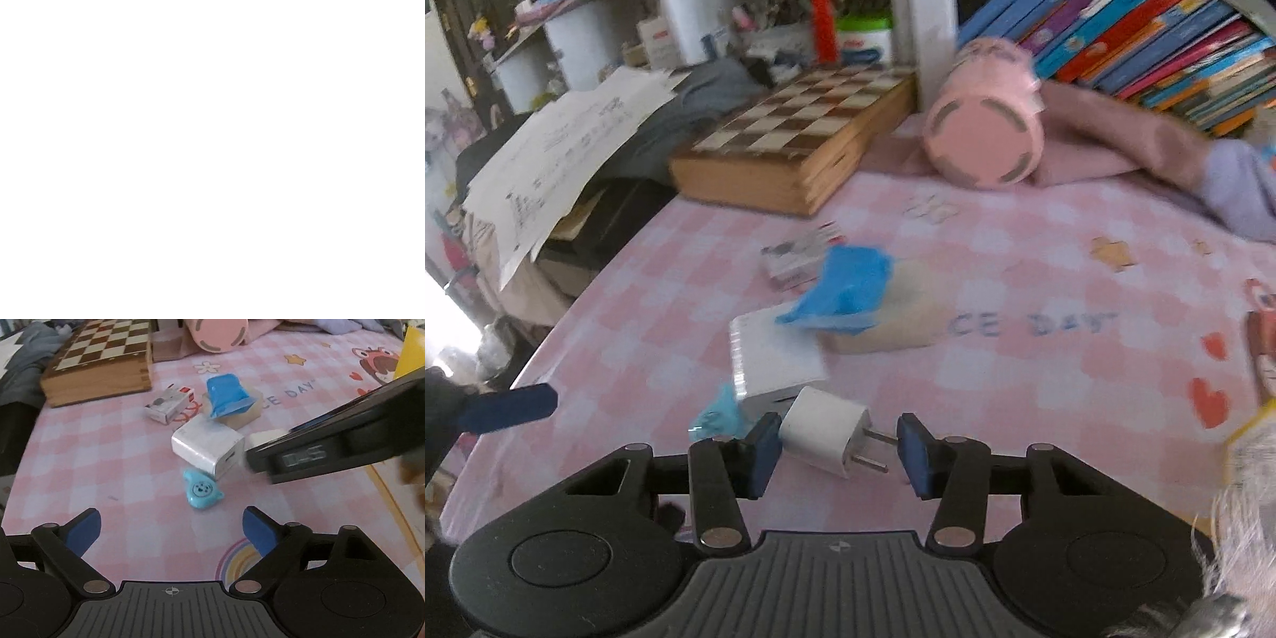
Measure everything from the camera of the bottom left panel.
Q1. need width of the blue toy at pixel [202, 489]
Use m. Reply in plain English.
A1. Around 0.026 meters across.

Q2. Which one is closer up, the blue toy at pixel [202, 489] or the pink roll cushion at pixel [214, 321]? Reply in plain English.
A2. The blue toy.

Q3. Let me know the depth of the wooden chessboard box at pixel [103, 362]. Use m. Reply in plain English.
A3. That's 0.298 meters.

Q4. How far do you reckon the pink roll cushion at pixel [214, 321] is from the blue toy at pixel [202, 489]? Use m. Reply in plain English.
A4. Roughly 0.250 meters.

